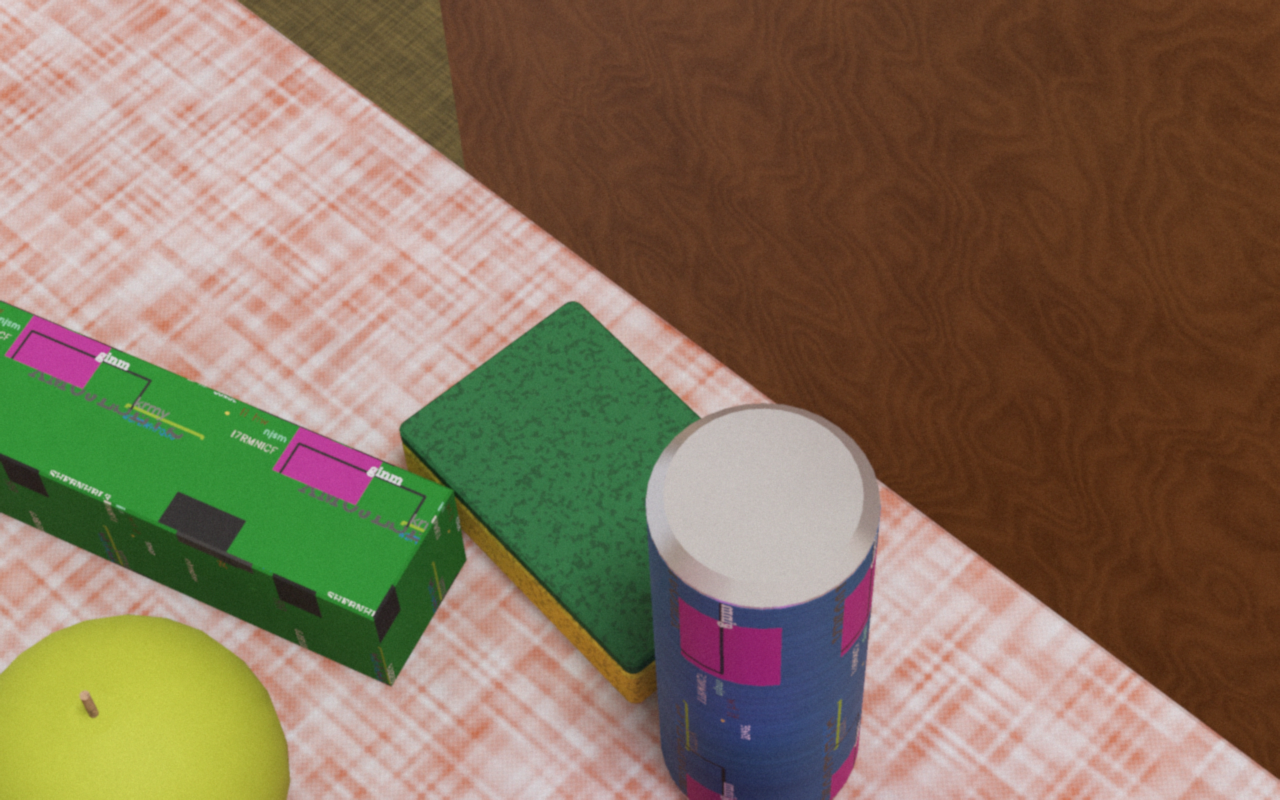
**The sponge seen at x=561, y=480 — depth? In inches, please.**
approximately 27.8 inches

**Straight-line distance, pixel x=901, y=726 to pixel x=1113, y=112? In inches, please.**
approximately 8.3 inches

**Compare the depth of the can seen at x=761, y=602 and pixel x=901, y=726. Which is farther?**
pixel x=901, y=726

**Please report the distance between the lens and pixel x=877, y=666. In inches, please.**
approximately 27.6 inches

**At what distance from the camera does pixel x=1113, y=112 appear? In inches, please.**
approximately 30.8 inches

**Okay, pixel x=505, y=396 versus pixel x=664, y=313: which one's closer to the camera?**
pixel x=505, y=396

